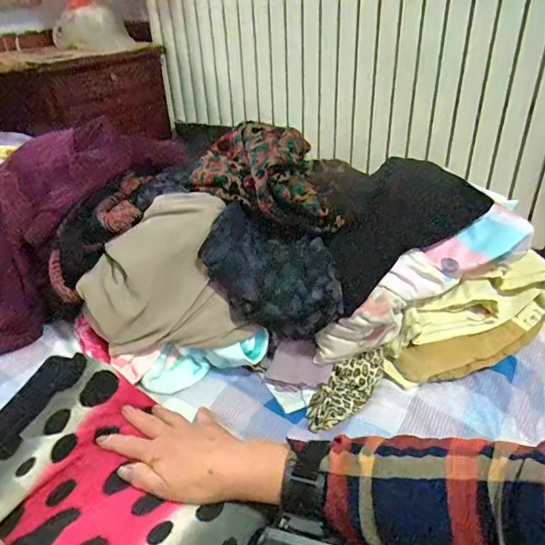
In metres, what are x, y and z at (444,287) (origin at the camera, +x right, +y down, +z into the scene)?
(0.214, 0.018, 0.562)

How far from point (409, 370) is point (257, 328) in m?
0.191

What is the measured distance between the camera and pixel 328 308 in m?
0.519

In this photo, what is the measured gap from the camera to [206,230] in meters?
0.565

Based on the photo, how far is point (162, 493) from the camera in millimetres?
414

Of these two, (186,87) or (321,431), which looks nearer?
(321,431)

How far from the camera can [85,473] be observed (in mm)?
434

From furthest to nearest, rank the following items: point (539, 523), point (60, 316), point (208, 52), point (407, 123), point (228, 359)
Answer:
point (208, 52) → point (407, 123) → point (60, 316) → point (228, 359) → point (539, 523)

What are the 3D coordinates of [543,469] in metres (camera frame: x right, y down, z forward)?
(0.173, 0.126, 0.290)

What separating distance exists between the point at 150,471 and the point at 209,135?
123.0 cm

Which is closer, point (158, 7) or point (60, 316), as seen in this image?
point (60, 316)

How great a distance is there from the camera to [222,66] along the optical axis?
140.7 centimetres

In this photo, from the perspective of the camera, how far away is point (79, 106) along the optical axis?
4.360 feet

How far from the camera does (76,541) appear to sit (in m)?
0.366

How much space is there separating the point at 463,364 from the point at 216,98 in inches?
49.12

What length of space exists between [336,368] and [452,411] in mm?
138

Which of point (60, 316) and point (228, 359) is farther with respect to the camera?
point (60, 316)

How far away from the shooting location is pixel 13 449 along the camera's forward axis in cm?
43.5

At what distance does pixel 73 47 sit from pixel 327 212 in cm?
135.6

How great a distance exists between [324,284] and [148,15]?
1374mm

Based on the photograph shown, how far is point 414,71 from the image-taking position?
38.18 inches

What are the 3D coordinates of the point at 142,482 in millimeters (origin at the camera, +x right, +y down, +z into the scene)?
(-122, 197, 426)

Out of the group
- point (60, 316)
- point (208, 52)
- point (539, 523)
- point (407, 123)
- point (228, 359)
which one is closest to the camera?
point (539, 523)
